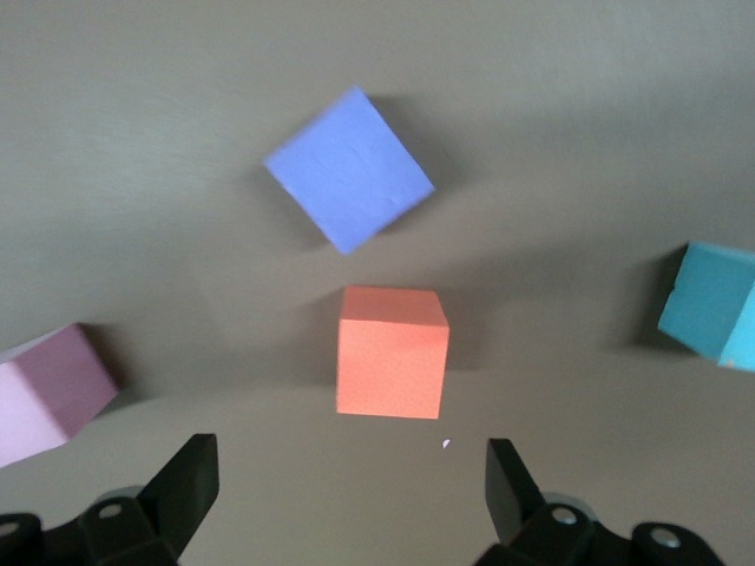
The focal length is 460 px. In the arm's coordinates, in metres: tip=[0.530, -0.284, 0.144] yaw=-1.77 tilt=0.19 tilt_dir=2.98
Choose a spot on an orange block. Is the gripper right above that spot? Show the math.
Orange block: pixel (392, 351)
Where the gripper would land: (360, 355)
Error right in the picture ≈ 0.017 m
Error up in the picture ≈ 0.002 m
Picture right, in the arm's axes = (cos(yaw), sin(yaw)) = (cos(-1.77), sin(-1.77)) = (-0.198, -0.980)
Picture up, in the arm's axes = (-sin(yaw), cos(yaw)) = (0.980, -0.198)
Move = error right × picture right + error up × picture up = 0.017 × (-0.198, -0.980) + 0.002 × (0.980, -0.198) = (-0.001, -0.017) m
New position = tip + move = (0.530, -0.284) + (-0.001, -0.017) = (0.529, -0.301) m
Length of the move = √((-0.001)² + (-0.017)²) = 0.017 m
Lined up (within 0.02 m)? 0.017 < 0.02, so yes
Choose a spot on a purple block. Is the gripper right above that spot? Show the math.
Purple block: pixel (350, 169)
Where the gripper would land: (360, 355)
Error right in the picture ≈ -0.003 m
Error up in the picture ≈ 0.099 m
Picture right, in the arm's axes = (cos(yaw), sin(yaw)) = (cos(-1.77), sin(-1.77)) = (-0.198, -0.980)
Picture up, in the arm's axes = (-sin(yaw), cos(yaw)) = (0.980, -0.198)
Move = error right × picture right + error up × picture up = -0.003 × (-0.198, -0.980) + 0.099 × (0.980, -0.198) = (0.098, -0.017) m
New position = tip + move = (0.530, -0.284) + (0.098, -0.017) = (0.628, -0.301) m
Length of the move = √(0.098² + (-0.017)²) = 0.099 m
Lined up (within 0.02 m)? 0.099 ≥ 0.02, so no
